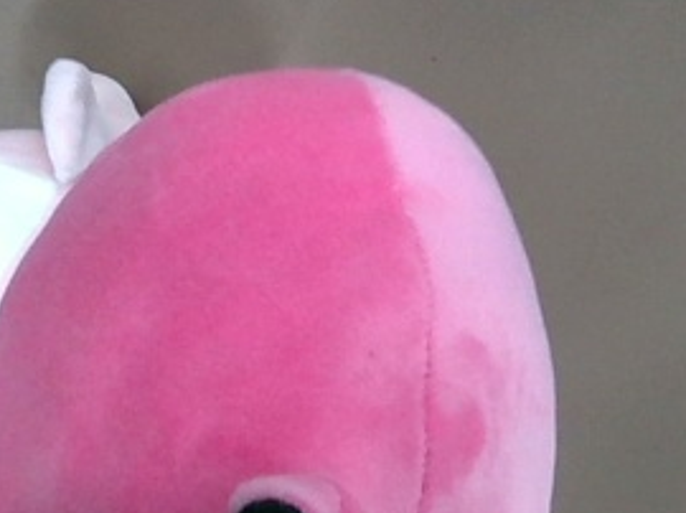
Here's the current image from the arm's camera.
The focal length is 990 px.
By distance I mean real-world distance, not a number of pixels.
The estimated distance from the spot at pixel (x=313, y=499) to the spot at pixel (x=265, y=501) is 8 millimeters.
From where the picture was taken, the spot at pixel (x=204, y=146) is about 201 millimeters away.
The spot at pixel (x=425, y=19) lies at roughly 481 millimeters from the camera.
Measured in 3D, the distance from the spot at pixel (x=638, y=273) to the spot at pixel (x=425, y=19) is 182 millimeters.
